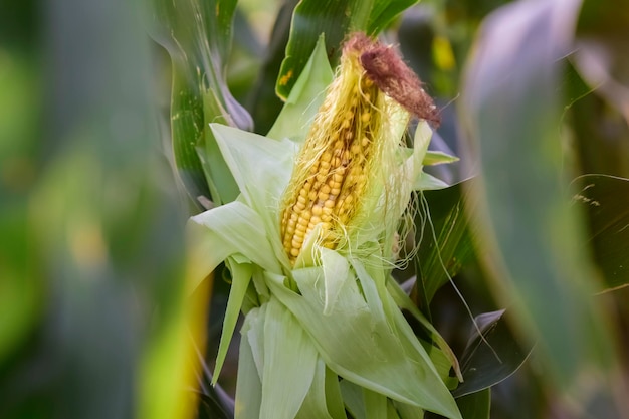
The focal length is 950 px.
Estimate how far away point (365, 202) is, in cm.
60.8
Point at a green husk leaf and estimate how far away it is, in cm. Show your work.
Pixel: (259, 175)
Opposite edges: (243, 131), (289, 265)
Size in pixels = sqrt((289 - 243)^2 + (265 - 131)^2) = 142 px
Real size ≈ 9.3 cm
Depth = focal length * real size / size in pixels = 950 * 9.3 / 142 = 62.2 cm
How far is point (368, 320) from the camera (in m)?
0.565
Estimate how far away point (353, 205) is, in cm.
60.5
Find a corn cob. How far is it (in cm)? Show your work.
Pixel: (347, 144)
Opposite edges: (292, 262), (389, 49)
Size in pixels = sqrt((389 - 292)^2 + (262 - 49)^2) = 234 px
Real size ≈ 14.6 cm
Depth = focal length * real size / size in pixels = 950 * 14.6 / 234 = 59.3 cm
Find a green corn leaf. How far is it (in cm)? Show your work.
Pixel: (232, 308)
Opposite edges: (215, 384), (242, 263)
Size in pixels = sqrt((242 - 215)^2 + (384 - 263)^2) = 124 px
Real size ≈ 7.6 cm
Depth = focal length * real size / size in pixels = 950 * 7.6 / 124 = 58.2 cm
